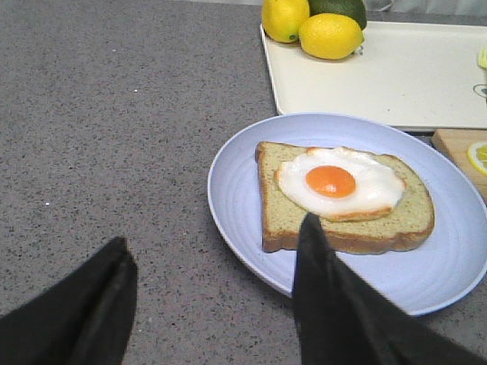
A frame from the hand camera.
Prompt: Check this for me: is the egg narrower than 6 centimetres?
Response: no

Prompt: Is the white tray at pixel 413,78 supposed to come closer to the camera or go farther from the camera to get to the egg?
Response: closer

Prompt: In this image, would the egg be right or left of the white tray at pixel 413,78?
Response: left

Prompt: Which way does the egg have to go in the picture to reach the white tray at pixel 413,78? Up or down?
Response: up

